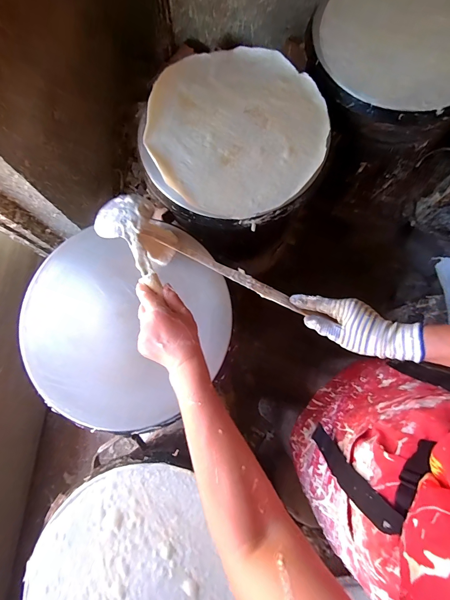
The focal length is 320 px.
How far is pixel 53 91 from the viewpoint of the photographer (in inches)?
30.16

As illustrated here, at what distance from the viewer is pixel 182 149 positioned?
24.30 inches

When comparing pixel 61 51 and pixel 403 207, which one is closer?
pixel 61 51

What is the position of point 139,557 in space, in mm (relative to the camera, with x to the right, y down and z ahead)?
(-131, 395, 487)

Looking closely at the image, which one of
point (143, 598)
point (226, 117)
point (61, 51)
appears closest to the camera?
point (143, 598)

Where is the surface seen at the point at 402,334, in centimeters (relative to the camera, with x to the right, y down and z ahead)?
(23.4, 4.6, 41.9)

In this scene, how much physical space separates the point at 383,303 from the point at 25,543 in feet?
6.266

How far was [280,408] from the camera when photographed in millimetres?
1257

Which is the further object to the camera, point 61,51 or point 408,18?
point 61,51

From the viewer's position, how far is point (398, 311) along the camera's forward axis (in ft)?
3.955

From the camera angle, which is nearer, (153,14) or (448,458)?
(448,458)

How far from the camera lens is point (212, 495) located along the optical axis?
1.027 ft

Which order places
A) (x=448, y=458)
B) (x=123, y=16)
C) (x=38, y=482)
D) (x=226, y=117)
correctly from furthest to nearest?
(x=38, y=482) → (x=123, y=16) → (x=226, y=117) → (x=448, y=458)

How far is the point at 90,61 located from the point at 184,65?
1.473 feet

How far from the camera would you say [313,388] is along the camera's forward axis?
39.50 inches

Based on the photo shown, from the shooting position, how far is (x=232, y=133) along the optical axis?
615 mm

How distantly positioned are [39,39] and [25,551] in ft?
6.055

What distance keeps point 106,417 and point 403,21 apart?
981 millimetres

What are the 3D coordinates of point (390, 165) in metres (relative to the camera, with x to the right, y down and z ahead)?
(0.417, -0.339, 0.802)

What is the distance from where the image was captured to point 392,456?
0.382 m

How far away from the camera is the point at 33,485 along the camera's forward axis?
1.358 metres

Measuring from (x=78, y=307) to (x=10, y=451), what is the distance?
0.978m

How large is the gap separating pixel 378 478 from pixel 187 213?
0.510 meters
